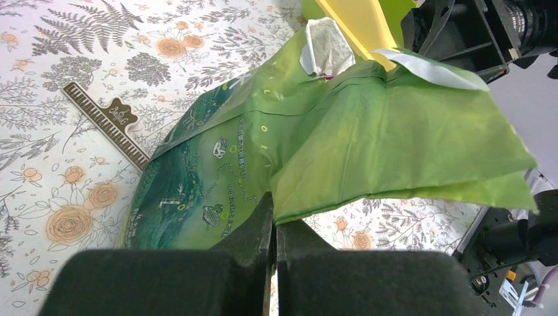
Which is at less depth: the spot at (x=308, y=47) or the spot at (x=472, y=18)? Looks like the spot at (x=308, y=47).
Which is at less depth: the spot at (x=542, y=95) or the spot at (x=105, y=43)? Looks like the spot at (x=105, y=43).
Which is at less depth: the spot at (x=194, y=93) or the spot at (x=279, y=74)? Looks like the spot at (x=279, y=74).
What is the depth value of the spot at (x=83, y=39)? Estimated at 38.9 centimetres.
If you measured straight from the spot at (x=194, y=93) to the spot at (x=279, y=74) with a ruler, what would you get? Looks like 27.5 centimetres.
Compute the norm of the vector from the spot at (x=542, y=95) to the spot at (x=105, y=43). Roughly 82.4 centimetres in a straight line.
